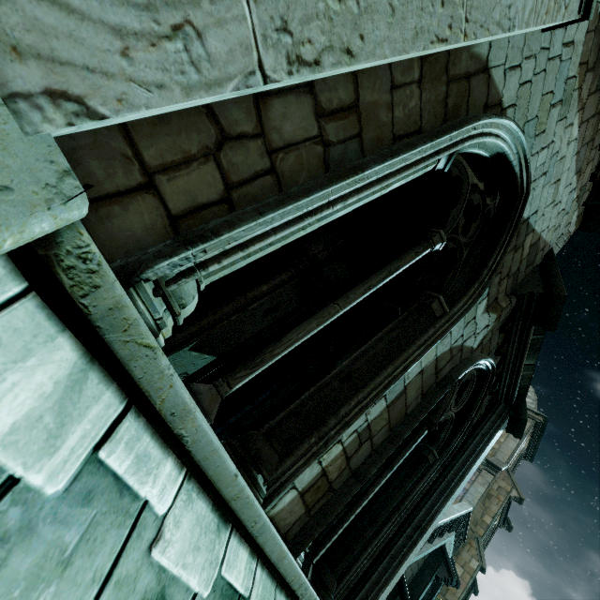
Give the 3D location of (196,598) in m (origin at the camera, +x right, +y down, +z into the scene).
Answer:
(-0.61, 1.75, 1.76)

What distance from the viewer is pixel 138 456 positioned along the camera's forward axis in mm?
1417

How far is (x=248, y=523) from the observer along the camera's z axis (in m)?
2.15

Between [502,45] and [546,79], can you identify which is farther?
[546,79]

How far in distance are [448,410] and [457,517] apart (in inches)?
347

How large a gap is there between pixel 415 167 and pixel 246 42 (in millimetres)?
1567

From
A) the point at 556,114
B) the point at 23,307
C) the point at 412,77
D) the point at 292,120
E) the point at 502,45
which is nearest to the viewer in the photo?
the point at 23,307

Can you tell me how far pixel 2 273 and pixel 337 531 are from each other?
14.7ft

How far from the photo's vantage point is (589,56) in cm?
382

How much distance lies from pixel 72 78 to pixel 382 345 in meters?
2.93

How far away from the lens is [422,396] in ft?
13.1

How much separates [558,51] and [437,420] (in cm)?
495

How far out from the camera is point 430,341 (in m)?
3.36

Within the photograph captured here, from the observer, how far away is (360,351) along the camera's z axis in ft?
10.8

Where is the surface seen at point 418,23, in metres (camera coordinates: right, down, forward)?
(0.62, -1.44, 1.56)

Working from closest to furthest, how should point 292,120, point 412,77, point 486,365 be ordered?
point 292,120
point 412,77
point 486,365

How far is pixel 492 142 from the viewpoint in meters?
2.88

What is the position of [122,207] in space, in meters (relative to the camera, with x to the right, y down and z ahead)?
(-0.75, -0.39, 1.27)

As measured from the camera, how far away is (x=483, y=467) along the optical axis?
1903cm

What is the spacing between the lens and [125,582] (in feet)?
4.31

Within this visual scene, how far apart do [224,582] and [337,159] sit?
2.88 meters

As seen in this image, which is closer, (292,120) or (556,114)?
(292,120)
